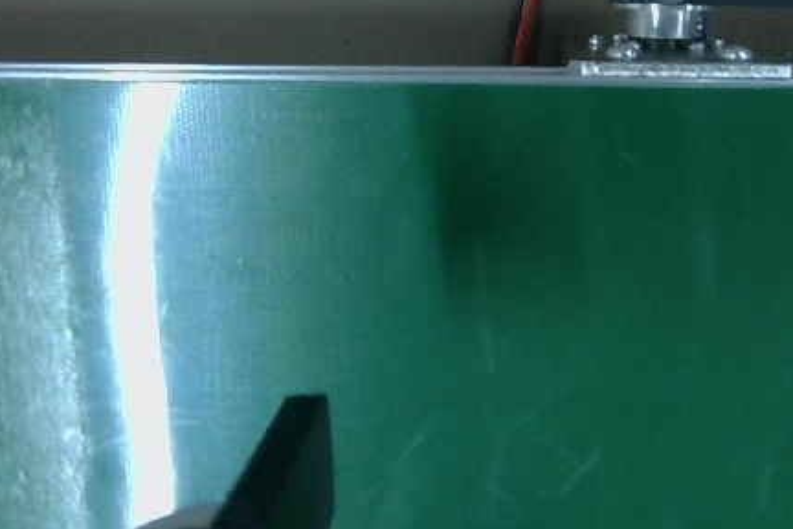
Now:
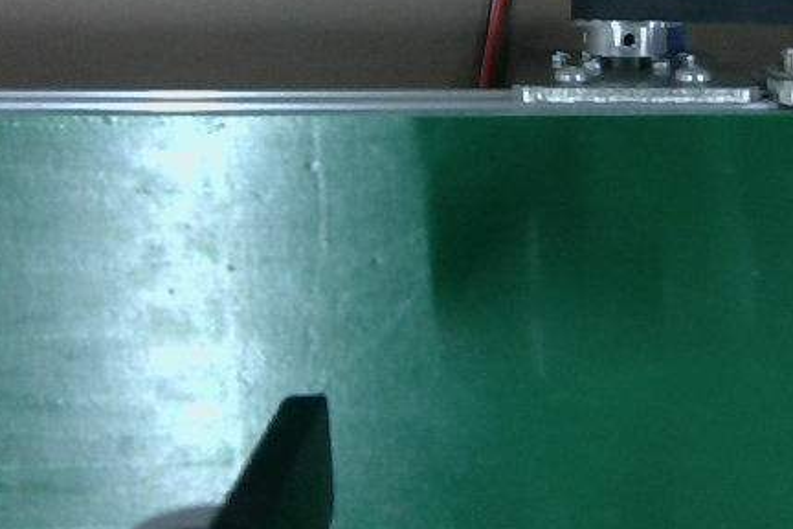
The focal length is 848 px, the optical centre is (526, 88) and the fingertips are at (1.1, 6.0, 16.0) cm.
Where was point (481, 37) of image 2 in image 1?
[514, 22]
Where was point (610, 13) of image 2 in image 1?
out of view
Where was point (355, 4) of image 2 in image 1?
out of view
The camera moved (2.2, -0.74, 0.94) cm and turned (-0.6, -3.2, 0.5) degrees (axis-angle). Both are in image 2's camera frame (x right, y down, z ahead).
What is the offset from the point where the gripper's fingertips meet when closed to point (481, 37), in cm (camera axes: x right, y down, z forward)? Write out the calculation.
Same point in image 1: (514, 22)
Lens distortion: small
Without the rotation = (514, 22) rotated by (0.6, 3.2, -0.5) degrees = (561, 13)
Disparity in x = 561 − 481 = 80 px
Pixels from centre = 561 − 526 = 35 px
Depth = (focal length × move right − pixels from centre × move ahead) / disparity = (848 × 2.2 − 35 × 0.94) / 80 = (1865.6 − 32.9) / 80 = 1832.7 / 80 = 22.9 cm
Right of the camera = (x − centre x) × depth / focal length = (481 − 526) × 22.9 / 848 = -1.2 cm
Down from the camera = (y − centre y) × depth / focal length = (37 − 88) × 22.9 / 848 = -1.4 cm
From the fingertips = (right, down, depth) − fingertips = (-1.2, -1.4, 22.9) − (1.1, 6.0, 16.0) = (-2.3, -7.4, 6.9) cm
If I closed now, would that point be between the fingertips? no
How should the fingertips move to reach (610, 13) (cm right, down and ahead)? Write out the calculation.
Same point in image 1: out of view, so can't triangulate
Estimated depth ≈ 18.6 cm
Right of the camera = (x − centre x) × depth / focal length = (610 − 526) × 18.6 / 848 = 1.8 cm
Down from the camera = (y − centre y) × depth / focal length = (13 − 88) × 18.6 / 848 = -1.6 cm
From the fingertips = (right, down, depth) − fingertips = (1.8, -1.6, 18.6) − (1.1, 6.0, 16.0) = (0.7, -7.6, 2.6) cm
If I closed now, would that point be between the fingertips? no
